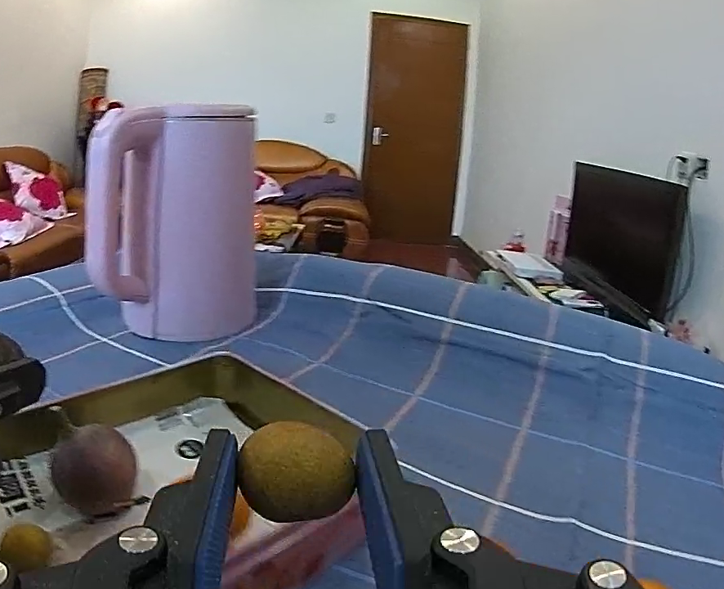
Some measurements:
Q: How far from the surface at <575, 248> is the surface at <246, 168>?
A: Approximately 1.91 meters.
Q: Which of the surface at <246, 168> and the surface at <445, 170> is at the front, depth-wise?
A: The surface at <246, 168> is closer.
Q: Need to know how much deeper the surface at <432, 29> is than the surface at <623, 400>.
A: That's about 3.65 meters.
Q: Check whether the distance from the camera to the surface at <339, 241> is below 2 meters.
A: nope
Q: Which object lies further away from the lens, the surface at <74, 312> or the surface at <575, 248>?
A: The surface at <575, 248> is the farther one.
